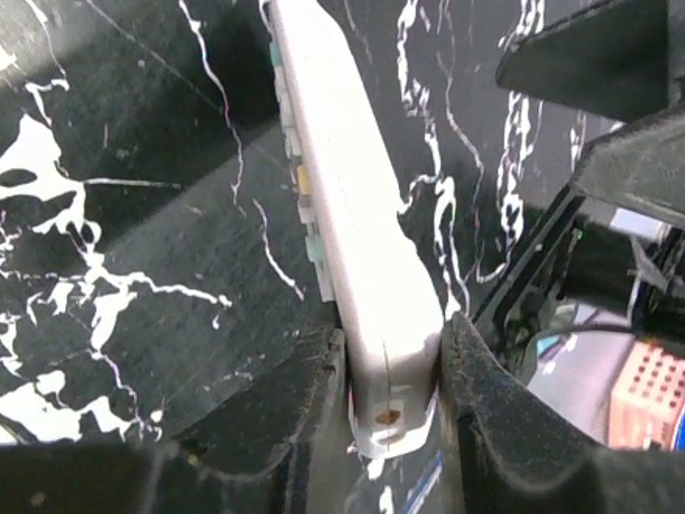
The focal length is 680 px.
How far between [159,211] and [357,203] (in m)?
0.09

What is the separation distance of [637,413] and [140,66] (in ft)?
2.47

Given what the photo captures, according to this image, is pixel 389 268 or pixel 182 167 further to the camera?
pixel 182 167

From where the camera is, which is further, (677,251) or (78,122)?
(677,251)

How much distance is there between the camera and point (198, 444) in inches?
3.05

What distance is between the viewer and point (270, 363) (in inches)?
10.57

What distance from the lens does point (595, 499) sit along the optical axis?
0.111 ft

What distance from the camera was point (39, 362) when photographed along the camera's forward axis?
19.1 centimetres

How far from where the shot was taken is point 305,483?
0.07 m

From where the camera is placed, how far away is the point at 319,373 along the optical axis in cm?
10.2

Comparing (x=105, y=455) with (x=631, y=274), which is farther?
(x=631, y=274)

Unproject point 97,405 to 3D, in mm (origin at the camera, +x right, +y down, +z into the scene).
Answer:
(-73, 44, 210)

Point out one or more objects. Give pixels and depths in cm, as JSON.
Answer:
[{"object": "remote control", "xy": [340, 197], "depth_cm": 14.1}]

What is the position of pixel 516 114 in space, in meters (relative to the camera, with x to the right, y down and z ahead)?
(0.099, -0.081, 0.374)

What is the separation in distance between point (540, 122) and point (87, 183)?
0.30 meters

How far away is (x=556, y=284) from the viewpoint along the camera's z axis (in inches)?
18.93

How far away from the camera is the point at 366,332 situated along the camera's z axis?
12.1cm

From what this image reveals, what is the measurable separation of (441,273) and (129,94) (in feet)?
0.69
